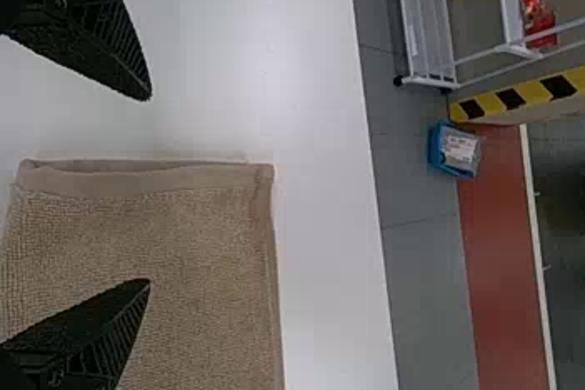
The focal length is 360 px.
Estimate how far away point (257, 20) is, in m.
0.298
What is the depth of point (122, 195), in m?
0.219
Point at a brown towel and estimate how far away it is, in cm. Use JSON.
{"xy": [117, 220], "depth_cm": 22.1}
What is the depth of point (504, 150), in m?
2.244
